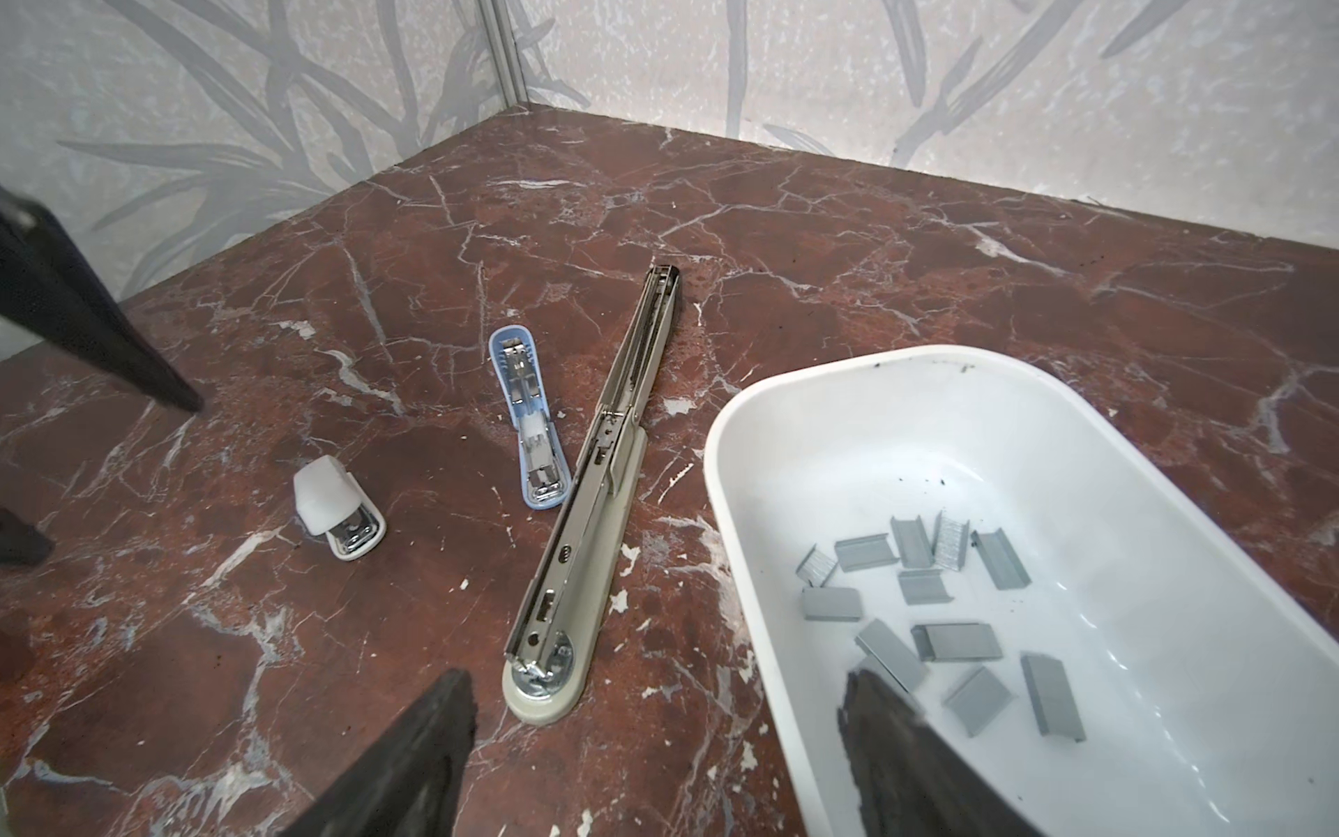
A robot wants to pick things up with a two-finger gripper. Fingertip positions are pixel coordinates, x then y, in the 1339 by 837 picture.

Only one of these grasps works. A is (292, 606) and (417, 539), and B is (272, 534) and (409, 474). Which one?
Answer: B

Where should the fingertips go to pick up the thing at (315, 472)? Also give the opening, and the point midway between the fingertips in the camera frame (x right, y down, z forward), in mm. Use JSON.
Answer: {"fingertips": [[304, 541], [384, 484]], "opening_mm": 47, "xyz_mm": [-176, 48, 270]}

